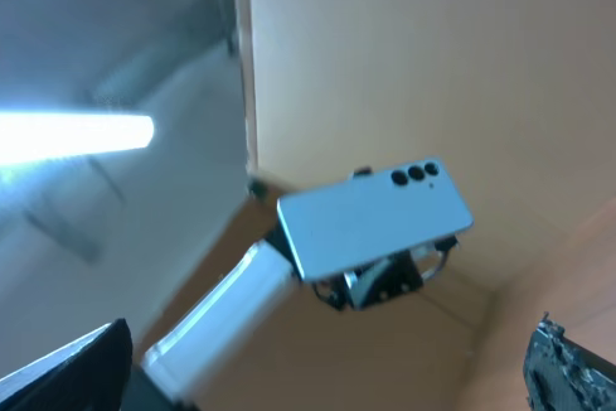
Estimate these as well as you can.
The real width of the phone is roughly 7 cm.
